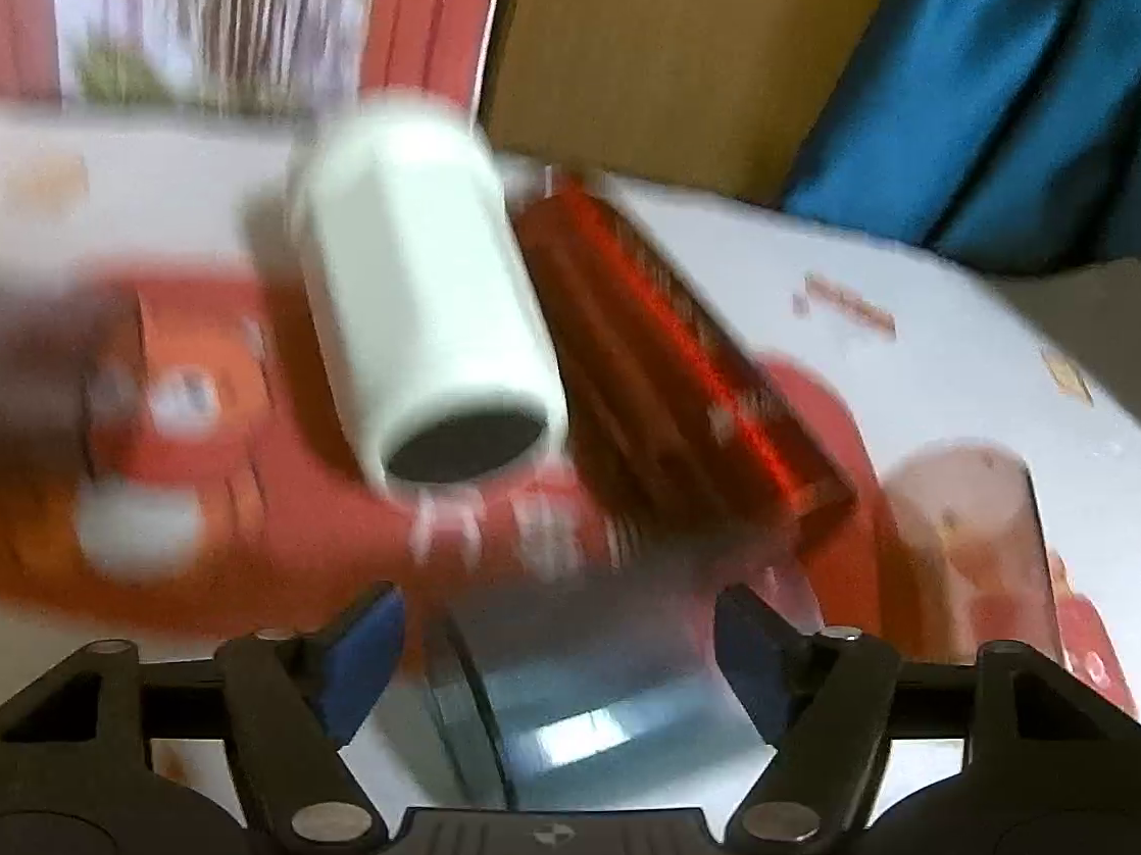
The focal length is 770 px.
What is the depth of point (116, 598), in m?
0.203
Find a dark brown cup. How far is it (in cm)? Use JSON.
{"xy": [17, 379], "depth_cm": 18.4}
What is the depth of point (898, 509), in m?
0.260
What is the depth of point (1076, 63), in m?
0.348
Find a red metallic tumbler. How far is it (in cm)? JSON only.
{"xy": [671, 358], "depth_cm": 26.7}
